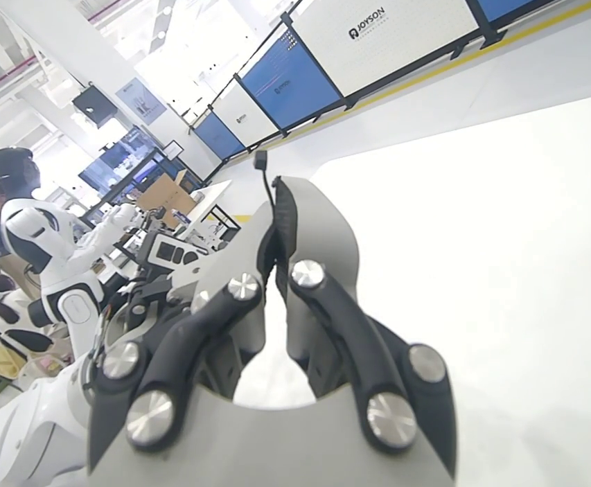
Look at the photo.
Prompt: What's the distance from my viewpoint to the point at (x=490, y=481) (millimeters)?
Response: 213 millimetres

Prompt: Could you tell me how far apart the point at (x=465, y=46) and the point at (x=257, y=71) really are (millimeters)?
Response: 2163 millimetres

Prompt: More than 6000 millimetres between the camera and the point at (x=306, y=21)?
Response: no

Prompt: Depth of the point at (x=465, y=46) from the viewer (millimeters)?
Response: 2062 millimetres

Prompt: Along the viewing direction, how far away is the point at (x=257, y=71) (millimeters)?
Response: 3362 millimetres

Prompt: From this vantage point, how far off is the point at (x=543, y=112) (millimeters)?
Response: 377 millimetres

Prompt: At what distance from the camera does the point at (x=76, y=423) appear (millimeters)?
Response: 277 millimetres

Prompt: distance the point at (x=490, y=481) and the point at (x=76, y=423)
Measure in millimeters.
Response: 310 millimetres

